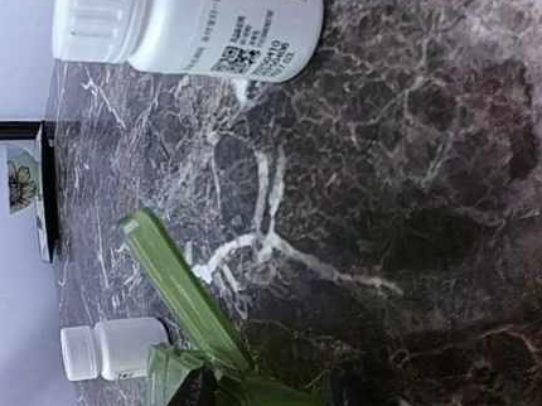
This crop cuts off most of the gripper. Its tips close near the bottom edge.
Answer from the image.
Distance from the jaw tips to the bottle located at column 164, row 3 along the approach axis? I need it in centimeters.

2.0 cm.

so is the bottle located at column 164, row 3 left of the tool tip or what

Yes.

